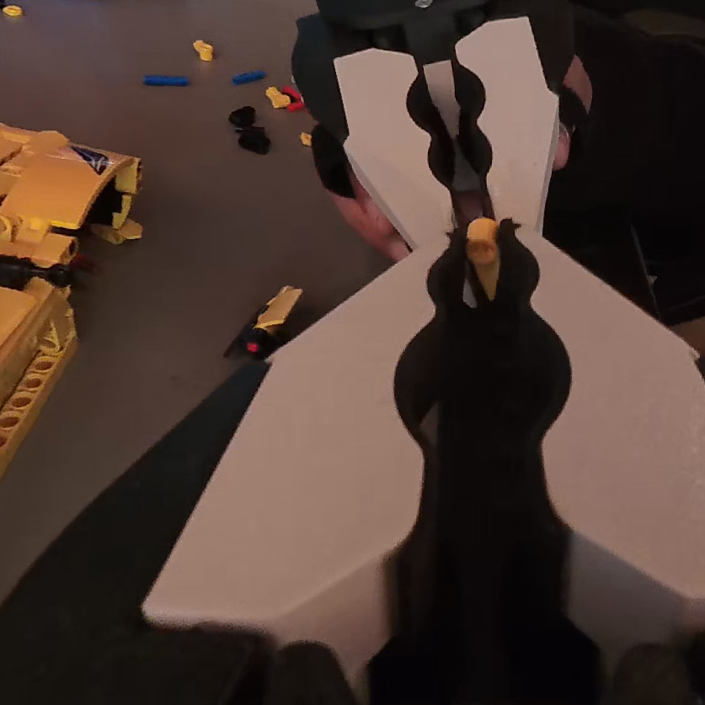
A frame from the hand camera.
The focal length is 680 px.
In this image, the depth of the point at (295, 117) is roughly 42 centimetres.
Comparing the point at (387, 332) and the point at (231, 649), the smaller distance from the camera belongs to the point at (231, 649).
Comparing the point at (257, 151) with the point at (342, 280), the object at greater depth is the point at (257, 151).
Measured from the camera, the point at (230, 306) is 30 centimetres away.
